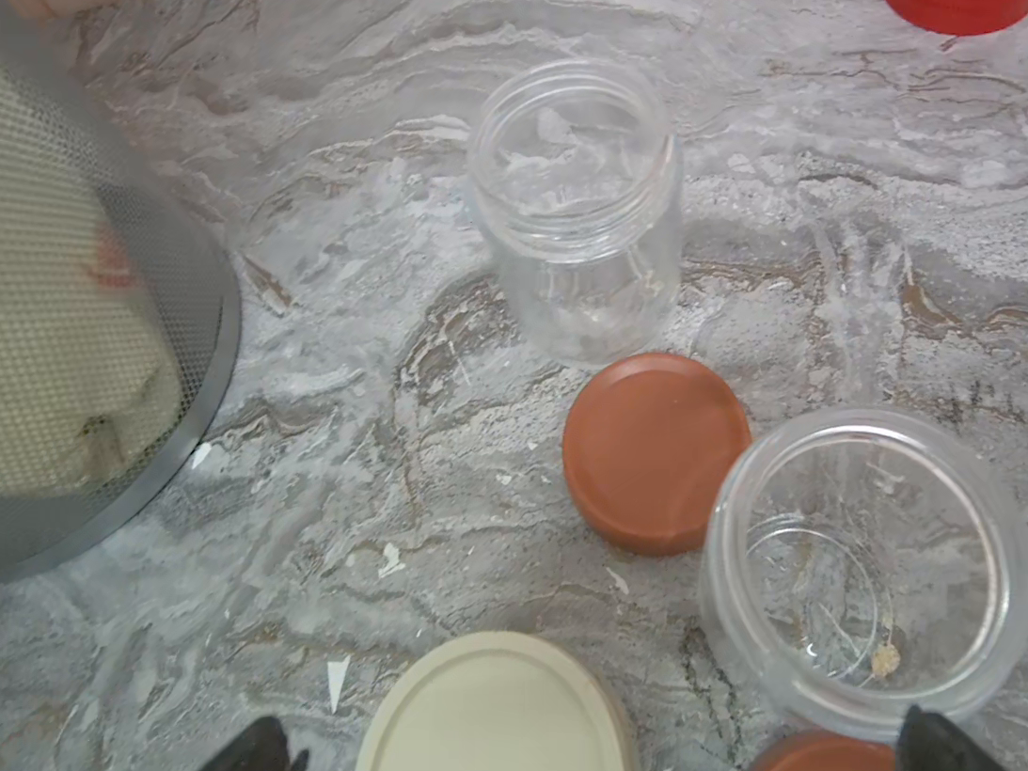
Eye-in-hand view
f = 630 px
With the jar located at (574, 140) as the fixed target, is the terracotta lid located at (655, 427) moved down or up in the image?
Up.
Given a 150 mm finger opening, is the jar too wide?
No.
